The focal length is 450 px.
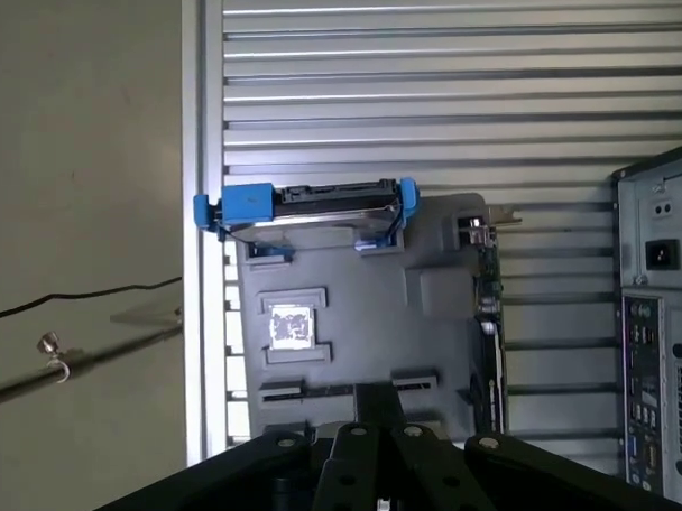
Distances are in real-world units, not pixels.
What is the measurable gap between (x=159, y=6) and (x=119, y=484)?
1.309 meters

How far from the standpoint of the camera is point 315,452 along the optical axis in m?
0.110

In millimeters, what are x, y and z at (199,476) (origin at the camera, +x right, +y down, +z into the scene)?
(-29, 45, 89)

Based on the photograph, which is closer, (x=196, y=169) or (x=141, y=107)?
(x=196, y=169)

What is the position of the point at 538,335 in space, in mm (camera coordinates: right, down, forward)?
(172, 70, 382)

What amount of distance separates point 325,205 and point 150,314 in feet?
3.583

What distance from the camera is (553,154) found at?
38.7 centimetres

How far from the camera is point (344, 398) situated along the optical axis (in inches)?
14.64

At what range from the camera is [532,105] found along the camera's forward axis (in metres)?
0.388

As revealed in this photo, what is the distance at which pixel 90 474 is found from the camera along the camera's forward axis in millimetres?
1179

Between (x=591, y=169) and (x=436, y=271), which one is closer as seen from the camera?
(x=436, y=271)

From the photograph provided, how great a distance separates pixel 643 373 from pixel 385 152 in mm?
276

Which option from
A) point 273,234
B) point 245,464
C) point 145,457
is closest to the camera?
point 245,464

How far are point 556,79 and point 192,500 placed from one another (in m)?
0.427

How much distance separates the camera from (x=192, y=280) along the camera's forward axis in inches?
15.32

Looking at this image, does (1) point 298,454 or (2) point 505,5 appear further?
(2) point 505,5

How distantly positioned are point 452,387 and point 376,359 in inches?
2.71

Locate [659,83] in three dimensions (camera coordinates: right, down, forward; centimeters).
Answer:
(27.9, -15.1, 38.6)

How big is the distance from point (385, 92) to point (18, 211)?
121.9 cm

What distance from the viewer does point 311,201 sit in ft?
0.771

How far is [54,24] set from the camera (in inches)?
48.12

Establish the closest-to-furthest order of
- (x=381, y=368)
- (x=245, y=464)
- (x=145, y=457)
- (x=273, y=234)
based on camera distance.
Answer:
(x=245, y=464) < (x=273, y=234) < (x=381, y=368) < (x=145, y=457)

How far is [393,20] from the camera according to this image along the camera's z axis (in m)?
0.394
